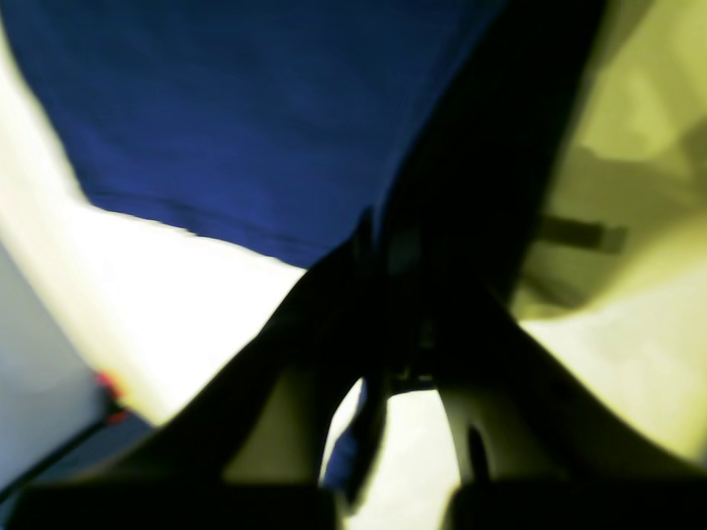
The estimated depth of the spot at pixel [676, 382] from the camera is 16cm.
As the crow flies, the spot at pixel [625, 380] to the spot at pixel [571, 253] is 7cm.
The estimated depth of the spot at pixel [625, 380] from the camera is 17cm.
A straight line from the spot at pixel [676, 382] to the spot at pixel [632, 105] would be 12cm long.
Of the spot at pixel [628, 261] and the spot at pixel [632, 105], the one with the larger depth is the spot at pixel [628, 261].
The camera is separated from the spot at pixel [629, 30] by 11cm.
